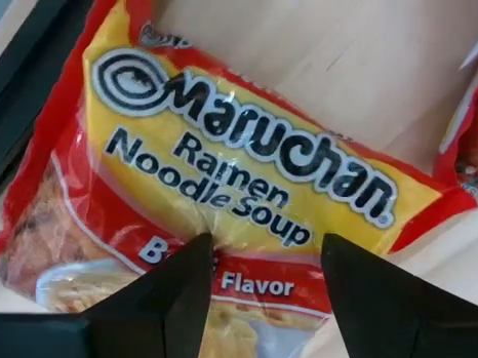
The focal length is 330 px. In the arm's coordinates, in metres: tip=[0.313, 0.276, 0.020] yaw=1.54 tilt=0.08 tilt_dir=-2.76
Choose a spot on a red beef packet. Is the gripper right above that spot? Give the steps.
Red beef packet: at (212, 195)
Where the gripper would land: (266, 245)
Error right in the picture ≈ -0.017 m
Error up in the picture ≈ 0.018 m
Picture right, in the arm's axes = (cos(yaw), sin(yaw)) = (cos(1.54), sin(1.54)) = (0.031, 1.000)
Picture up, in the arm's axes = (-sin(yaw), cos(yaw)) = (-1.000, 0.031)
Move = error right × picture right + error up × picture up = -0.017 × (0.031, 1.000) + 0.018 × (-1.000, 0.031) = (-0.019, -0.016) m
New position = tip + move = (0.313, 0.276) + (-0.019, -0.016) = (0.294, 0.260) m
Distance to move = √((-0.019)² + (-0.016)²) = 0.025 m
Lined up (within 0.02 m)? 0.025 ≥ 0.02, so no
